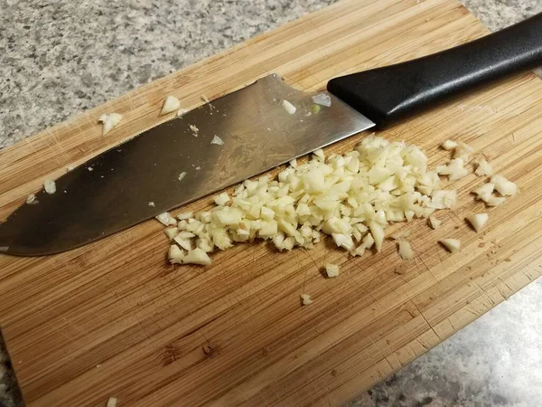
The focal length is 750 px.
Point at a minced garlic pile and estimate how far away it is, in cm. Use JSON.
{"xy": [330, 203], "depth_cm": 26.3}
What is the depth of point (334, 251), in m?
0.268
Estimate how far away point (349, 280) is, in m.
0.263
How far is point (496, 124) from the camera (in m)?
0.291
